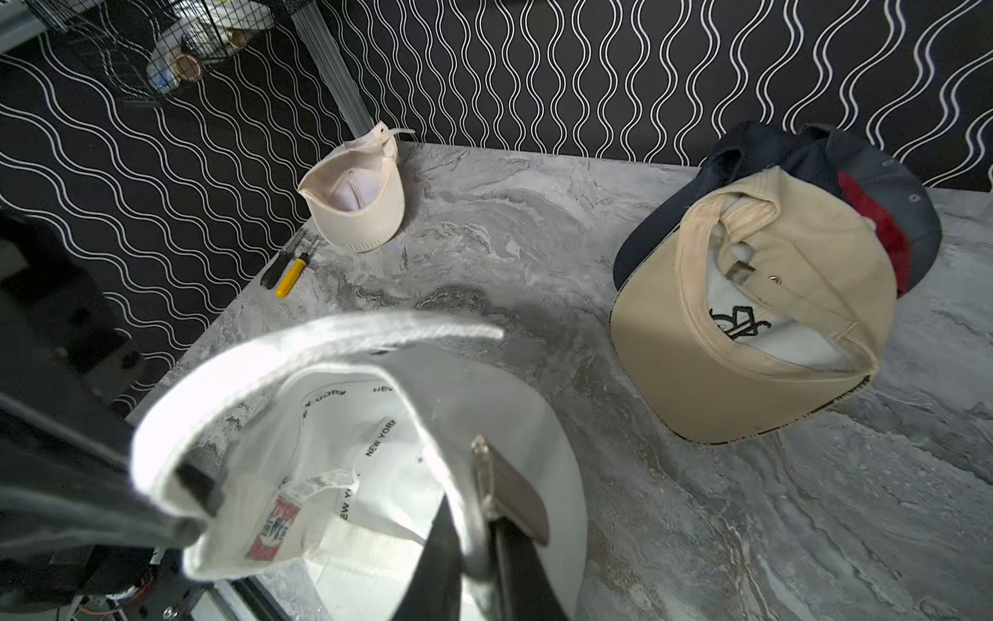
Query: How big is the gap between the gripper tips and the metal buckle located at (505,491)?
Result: 2.0 centimetres
